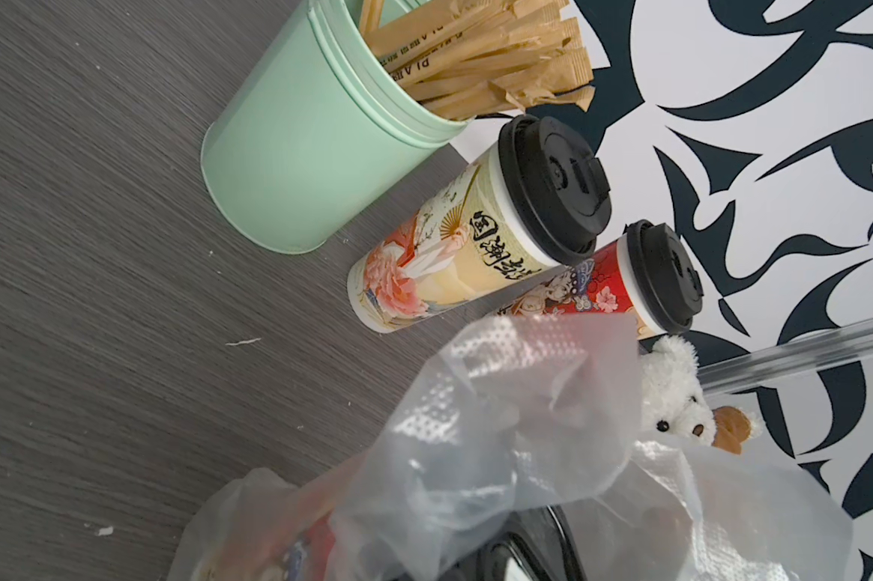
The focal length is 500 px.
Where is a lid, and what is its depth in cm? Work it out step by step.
Pixel: (670, 284)
Edge pixels: (649, 224), (684, 330)
Apparent span = √((684 − 649)² + (330 − 224)²) = 112 px
Actual span ≈ 7.9 cm
Depth = focal length × actual span / apparent span = 500 × 7.9 / 112 = 35.3 cm
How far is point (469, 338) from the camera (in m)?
0.100
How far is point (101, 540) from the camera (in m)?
0.227
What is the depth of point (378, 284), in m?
0.352
